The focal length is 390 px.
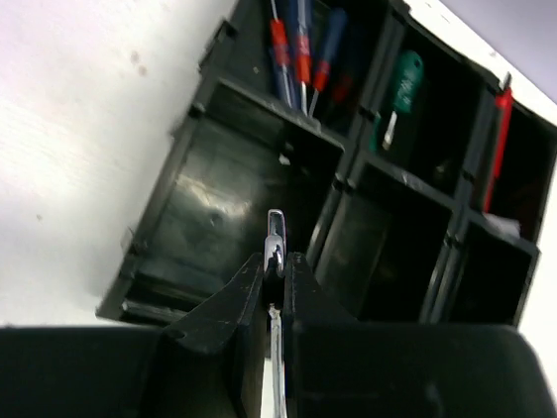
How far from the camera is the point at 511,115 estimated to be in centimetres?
43.7

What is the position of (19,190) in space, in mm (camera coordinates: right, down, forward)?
(-176, -12, 267)

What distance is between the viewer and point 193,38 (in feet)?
1.050

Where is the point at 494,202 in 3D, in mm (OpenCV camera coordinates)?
(248, -7, 434)

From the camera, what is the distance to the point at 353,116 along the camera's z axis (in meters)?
0.290

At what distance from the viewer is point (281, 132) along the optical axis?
29.2 centimetres

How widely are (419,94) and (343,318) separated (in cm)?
37.4

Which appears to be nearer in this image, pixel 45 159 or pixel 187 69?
pixel 45 159

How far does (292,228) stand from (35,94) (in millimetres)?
210

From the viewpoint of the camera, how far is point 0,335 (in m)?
0.035

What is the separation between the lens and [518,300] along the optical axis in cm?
36.4

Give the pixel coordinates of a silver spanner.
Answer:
(277, 225)

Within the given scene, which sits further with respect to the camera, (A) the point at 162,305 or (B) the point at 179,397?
(A) the point at 162,305

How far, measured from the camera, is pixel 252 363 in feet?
0.297

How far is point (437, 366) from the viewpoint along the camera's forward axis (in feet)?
0.102

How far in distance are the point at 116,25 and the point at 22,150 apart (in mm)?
115

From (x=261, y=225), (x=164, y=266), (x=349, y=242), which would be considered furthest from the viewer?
(x=349, y=242)

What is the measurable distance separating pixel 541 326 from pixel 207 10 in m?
0.559
